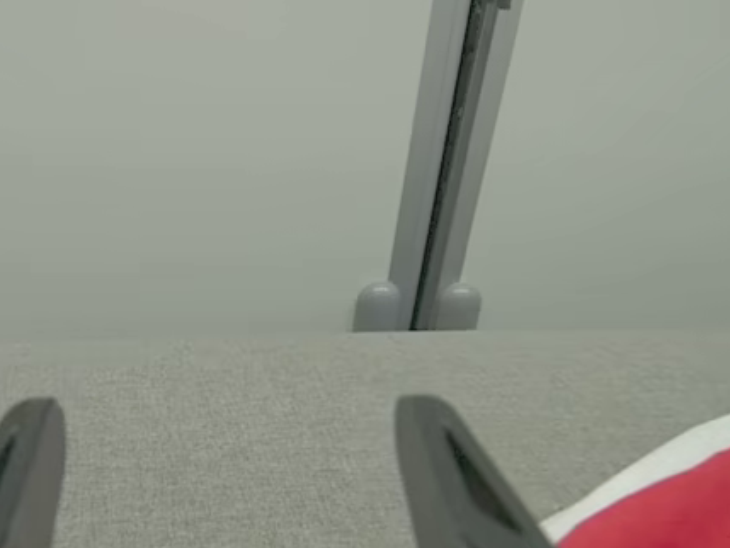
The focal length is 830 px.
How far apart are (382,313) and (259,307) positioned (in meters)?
0.114

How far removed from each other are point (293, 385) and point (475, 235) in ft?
1.438

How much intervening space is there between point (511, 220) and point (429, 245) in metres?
0.074

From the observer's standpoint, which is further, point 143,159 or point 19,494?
point 143,159

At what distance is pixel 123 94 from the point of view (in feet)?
2.083

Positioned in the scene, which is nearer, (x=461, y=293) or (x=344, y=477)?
(x=344, y=477)

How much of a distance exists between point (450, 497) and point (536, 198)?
0.696m

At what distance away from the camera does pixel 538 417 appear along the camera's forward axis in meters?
0.346

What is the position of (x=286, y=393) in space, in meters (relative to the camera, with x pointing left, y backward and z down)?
(0.033, -0.347, 0.050)

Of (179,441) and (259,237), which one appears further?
(259,237)

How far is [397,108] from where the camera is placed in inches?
27.44

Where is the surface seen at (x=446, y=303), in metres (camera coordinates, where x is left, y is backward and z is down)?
(-0.074, -0.791, 0.028)

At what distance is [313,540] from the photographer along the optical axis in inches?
10.20

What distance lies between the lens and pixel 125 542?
0.813ft

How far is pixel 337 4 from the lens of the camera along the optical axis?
64.9 cm

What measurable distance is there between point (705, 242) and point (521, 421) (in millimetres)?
550

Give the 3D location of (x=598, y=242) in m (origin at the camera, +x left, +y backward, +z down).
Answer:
(-0.208, -0.797, -0.027)

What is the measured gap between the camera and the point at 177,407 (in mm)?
327

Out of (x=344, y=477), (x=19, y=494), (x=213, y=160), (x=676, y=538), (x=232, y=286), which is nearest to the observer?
(x=19, y=494)

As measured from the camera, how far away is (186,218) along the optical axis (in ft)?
2.268

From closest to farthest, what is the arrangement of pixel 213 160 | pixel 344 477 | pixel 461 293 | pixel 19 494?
pixel 19 494 < pixel 344 477 < pixel 213 160 < pixel 461 293

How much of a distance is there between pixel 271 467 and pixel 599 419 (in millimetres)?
141

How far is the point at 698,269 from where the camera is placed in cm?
83.8
